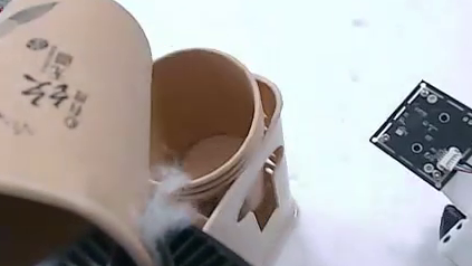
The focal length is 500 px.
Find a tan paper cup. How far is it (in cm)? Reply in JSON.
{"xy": [206, 115], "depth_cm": 30.0}
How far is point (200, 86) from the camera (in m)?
0.281
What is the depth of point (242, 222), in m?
0.273
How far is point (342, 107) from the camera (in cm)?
41.1
